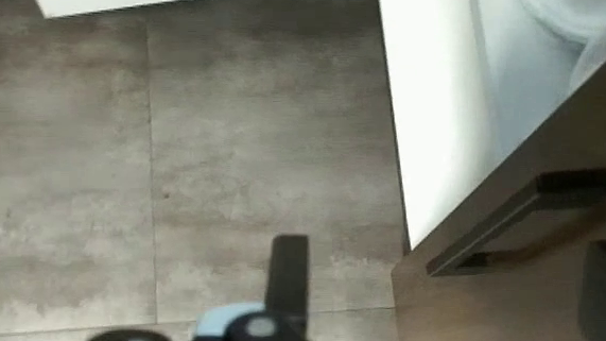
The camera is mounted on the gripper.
Depth reading at the dark handle at [576, 186]?
A. 66.8 centimeters
B. 17.8 centimeters
C. 34.5 centimeters
D. 129.3 centimeters
C.
What's the camera depth reading for the spot at [393, 314]?
A. 192.6 centimeters
B. 93.5 centimeters
C. 45.3 centimeters
B.
Which has more distance from the camera: the spot at [49, 250] or the spot at [289, 245]?
A. the spot at [289, 245]
B. the spot at [49, 250]
B.
camera to the spot at [395, 49] distance pls
A. 45.9 centimeters
B. 88.5 centimeters
C. 23.8 centimeters
B.
Could you check if the spot at [93, 83] is closer to the camera than 200 centimeters?
A. Yes
B. No
A.
What is the Euclidean distance between the dark handle at [576, 186] and the spot at [395, 49]?
A. 56.0 centimeters
B. 29.9 centimeters
C. 16.0 centimeters
D. 104.6 centimeters
A.
Could you estimate how far the spot at [192, 195] is from the camera?
A. 65.4 centimeters
B. 44.5 centimeters
C. 96.0 centimeters
C.
